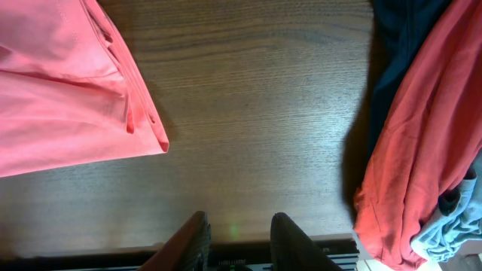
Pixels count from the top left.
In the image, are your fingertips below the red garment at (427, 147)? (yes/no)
Yes.
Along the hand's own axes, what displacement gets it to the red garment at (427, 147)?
Right 0.177 m, down 0.035 m, forward 0.132 m.
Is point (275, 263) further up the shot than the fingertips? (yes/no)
No.
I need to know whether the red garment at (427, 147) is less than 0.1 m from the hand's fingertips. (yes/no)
No.
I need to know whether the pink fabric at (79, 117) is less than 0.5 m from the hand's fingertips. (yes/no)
Yes.
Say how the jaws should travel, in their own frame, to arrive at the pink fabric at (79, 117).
Left 0.174 m, down 0.021 m, forward 0.174 m.
